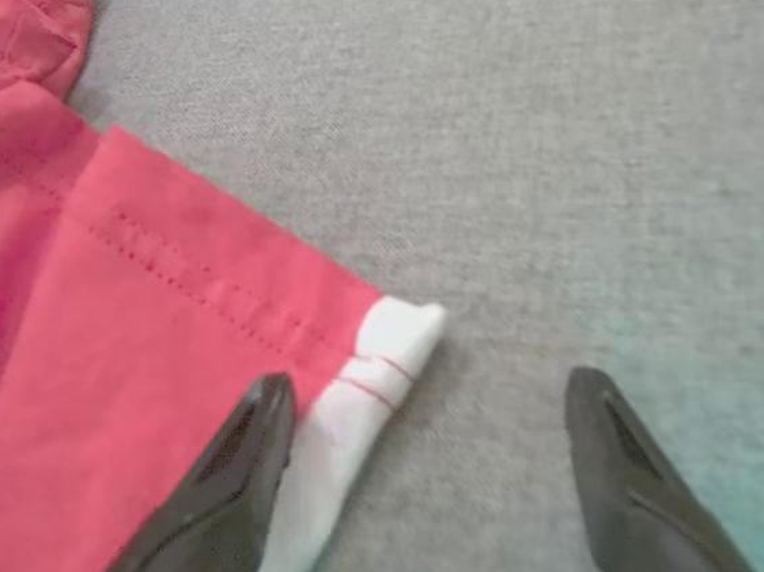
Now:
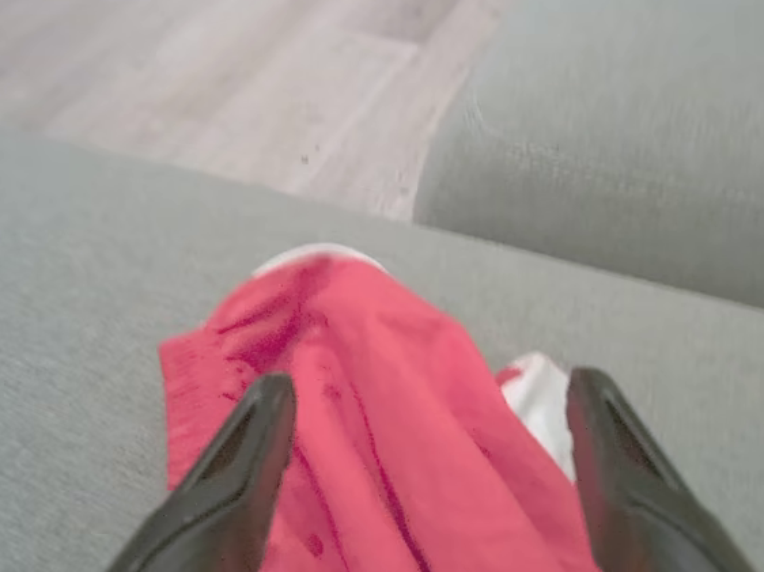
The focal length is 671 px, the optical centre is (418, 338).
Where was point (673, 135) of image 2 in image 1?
out of view
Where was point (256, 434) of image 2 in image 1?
on the gripper
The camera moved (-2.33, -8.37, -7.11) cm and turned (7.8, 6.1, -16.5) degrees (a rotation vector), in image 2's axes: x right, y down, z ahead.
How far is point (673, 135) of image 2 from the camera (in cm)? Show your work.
In image 1: out of view, so can't triangulate
Depth by eye ≈ 38.4 cm
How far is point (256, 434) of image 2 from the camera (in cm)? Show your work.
In image 1: it moves with the camera, so can't triangulate
Depth by eye ≈ 9.2 cm
